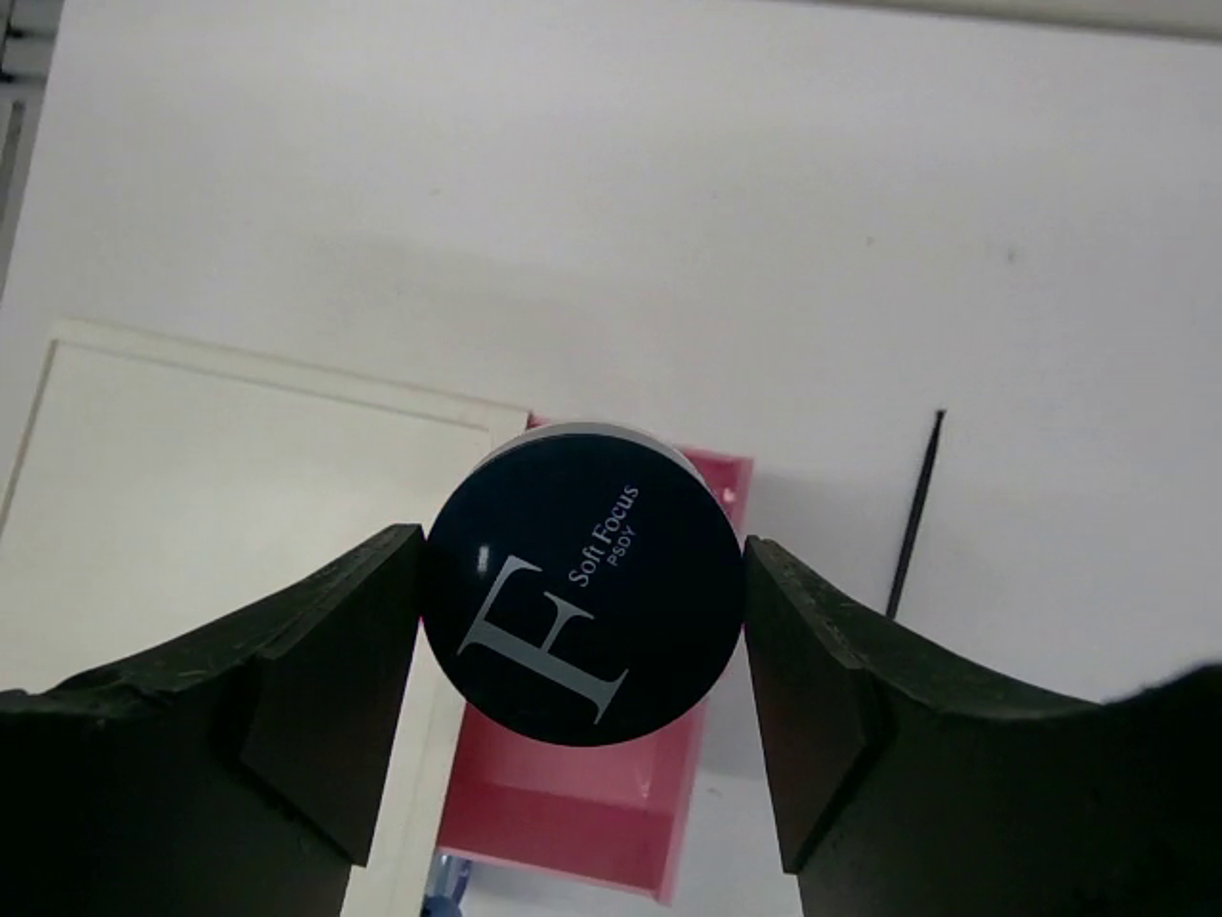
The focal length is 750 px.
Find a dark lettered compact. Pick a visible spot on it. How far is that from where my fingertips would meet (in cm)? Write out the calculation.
Where the fingertips would meet: pixel (580, 549), depth ≈ 14.9 cm
Dark lettered compact: pixel (583, 572), depth ≈ 13.6 cm
Forward = object depth − fingertip depth = 13.6 − 14.9 = -1.3 cm
Right of the fingertips ≈ 0.1 cm
Down from the fingertips ≈ 0.3 cm
Total distance = √(forward² + right² + down²) = √((-1.3)² + 0.1² + 0.3²) = 1.3 cm
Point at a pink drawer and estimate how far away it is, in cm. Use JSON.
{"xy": [583, 812], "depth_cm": 29.4}
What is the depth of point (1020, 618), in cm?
40.4
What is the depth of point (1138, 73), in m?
0.444
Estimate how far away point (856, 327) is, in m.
0.424
